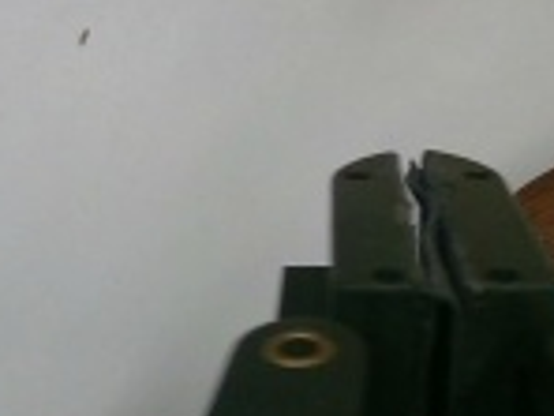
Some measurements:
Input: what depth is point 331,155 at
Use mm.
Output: 199 mm
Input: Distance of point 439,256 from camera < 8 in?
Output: yes
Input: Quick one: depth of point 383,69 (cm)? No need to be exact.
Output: 21 cm
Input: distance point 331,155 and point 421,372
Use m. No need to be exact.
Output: 0.12 m
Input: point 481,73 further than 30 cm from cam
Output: no
